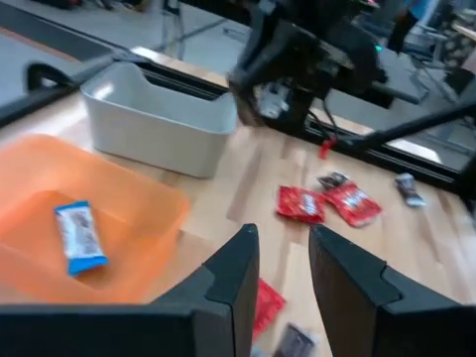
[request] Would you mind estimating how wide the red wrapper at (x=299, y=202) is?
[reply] Around 2.6 inches.
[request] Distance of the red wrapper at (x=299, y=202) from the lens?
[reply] Around 17.9 inches.
